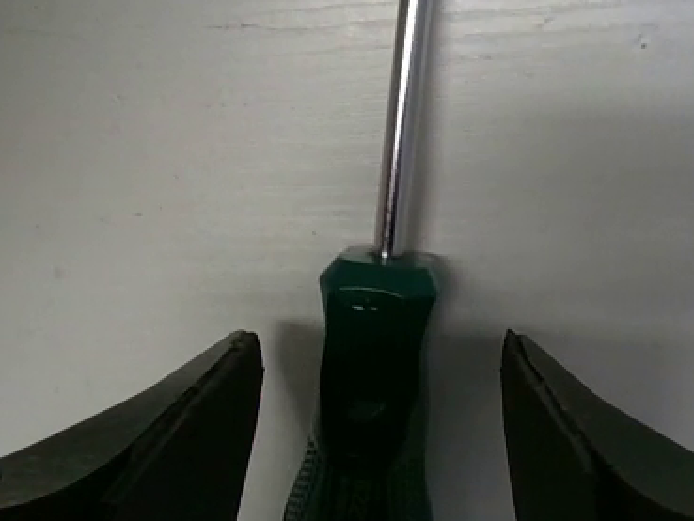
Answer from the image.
[INFO] the screwdriver distance to camera: 13.8 centimeters
[INFO] the screwdriver horizontal offset from tool tip: 0.3 centimeters left
